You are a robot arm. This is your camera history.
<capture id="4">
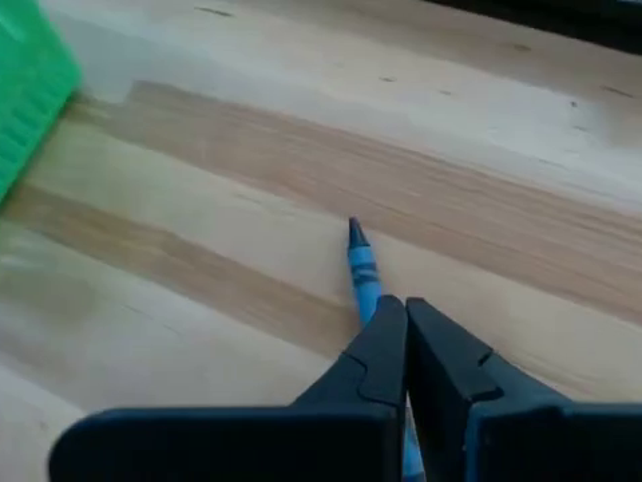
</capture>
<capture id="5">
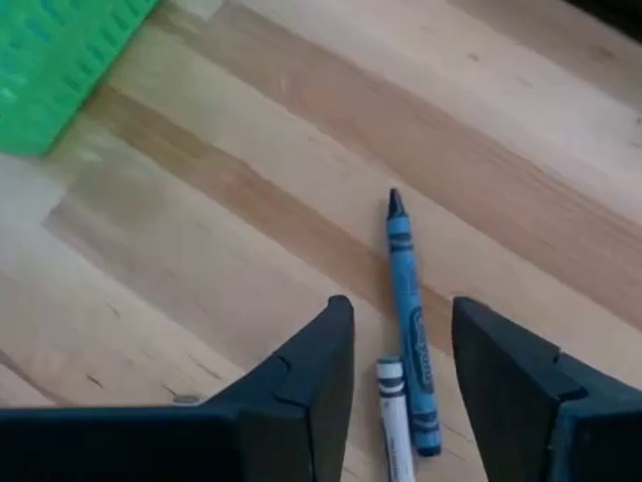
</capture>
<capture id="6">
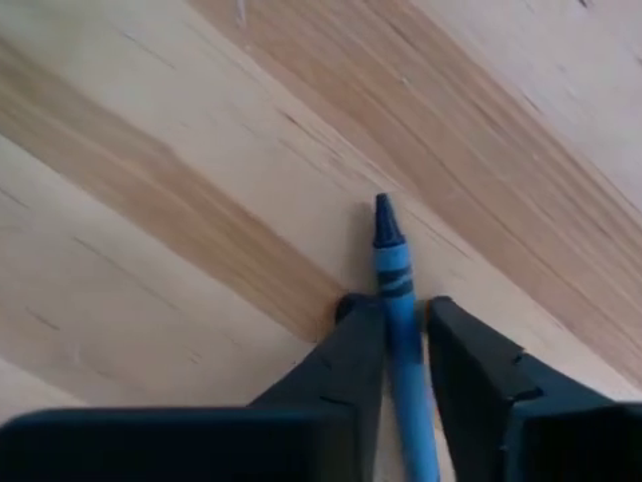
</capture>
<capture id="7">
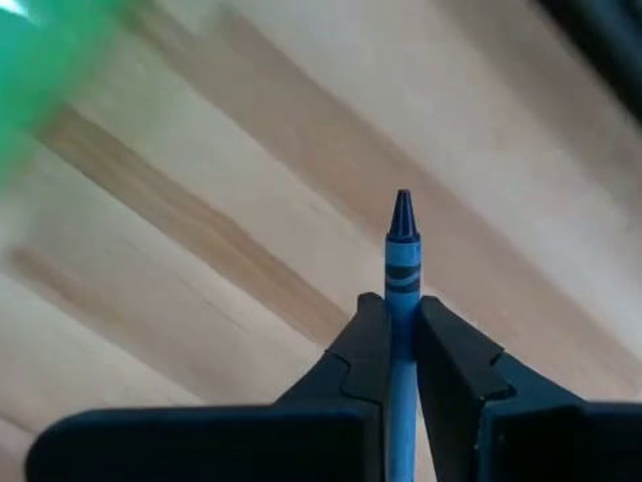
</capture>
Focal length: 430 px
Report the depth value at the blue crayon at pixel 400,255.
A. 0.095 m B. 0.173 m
A

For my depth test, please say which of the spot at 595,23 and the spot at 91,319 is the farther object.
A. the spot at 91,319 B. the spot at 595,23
A

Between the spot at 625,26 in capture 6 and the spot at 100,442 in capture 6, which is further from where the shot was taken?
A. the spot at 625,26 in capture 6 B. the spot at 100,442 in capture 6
A

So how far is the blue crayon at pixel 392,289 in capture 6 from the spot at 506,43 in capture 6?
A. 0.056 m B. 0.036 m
A

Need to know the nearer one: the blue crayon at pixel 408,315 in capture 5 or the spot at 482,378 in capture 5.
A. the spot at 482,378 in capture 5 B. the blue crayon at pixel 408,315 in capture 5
A

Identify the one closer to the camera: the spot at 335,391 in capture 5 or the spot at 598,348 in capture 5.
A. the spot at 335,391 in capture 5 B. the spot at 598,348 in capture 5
A

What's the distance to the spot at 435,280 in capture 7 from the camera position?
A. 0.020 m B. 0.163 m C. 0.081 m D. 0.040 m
B

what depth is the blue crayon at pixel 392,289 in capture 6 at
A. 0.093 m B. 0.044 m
A

